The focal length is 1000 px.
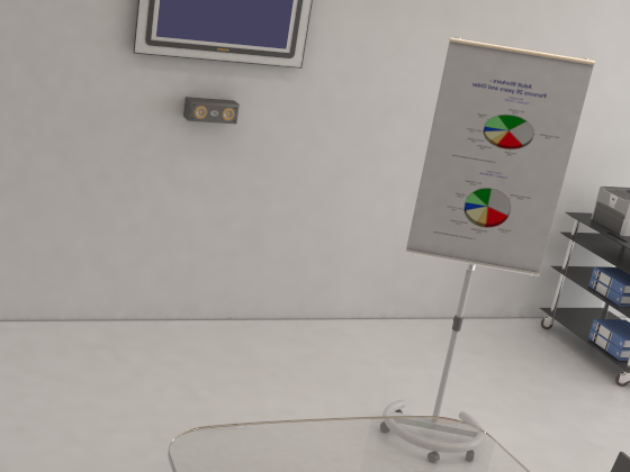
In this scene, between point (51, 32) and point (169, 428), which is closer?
point (169, 428)

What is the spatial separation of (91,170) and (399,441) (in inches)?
109

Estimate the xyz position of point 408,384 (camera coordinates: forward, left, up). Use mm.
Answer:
(5947, -558, -889)

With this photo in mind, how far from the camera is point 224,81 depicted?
19.2 ft

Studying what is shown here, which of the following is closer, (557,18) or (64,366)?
(64,366)

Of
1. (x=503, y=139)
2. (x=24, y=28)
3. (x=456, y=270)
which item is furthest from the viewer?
(x=456, y=270)

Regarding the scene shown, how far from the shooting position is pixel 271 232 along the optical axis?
20.7ft

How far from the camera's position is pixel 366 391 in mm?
5766

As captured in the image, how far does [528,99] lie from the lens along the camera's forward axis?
4.74m

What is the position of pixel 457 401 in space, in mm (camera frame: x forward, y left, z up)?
(5839, -829, -969)

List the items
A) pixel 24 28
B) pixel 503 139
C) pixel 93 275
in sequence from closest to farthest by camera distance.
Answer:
pixel 503 139
pixel 24 28
pixel 93 275

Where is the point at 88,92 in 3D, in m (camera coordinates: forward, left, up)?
(5.57, 1.27, 0.80)

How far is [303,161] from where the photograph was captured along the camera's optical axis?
6220 millimetres

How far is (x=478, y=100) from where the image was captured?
4.76 m

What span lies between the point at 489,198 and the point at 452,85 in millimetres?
578

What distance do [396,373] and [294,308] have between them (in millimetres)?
887

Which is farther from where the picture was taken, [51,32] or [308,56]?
[308,56]

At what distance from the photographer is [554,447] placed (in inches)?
217

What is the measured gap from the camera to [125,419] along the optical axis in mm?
5010

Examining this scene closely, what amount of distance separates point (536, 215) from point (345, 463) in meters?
1.87

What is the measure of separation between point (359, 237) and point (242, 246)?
2.64 ft

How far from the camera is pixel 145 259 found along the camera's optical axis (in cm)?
606

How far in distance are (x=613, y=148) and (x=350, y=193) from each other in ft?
6.50
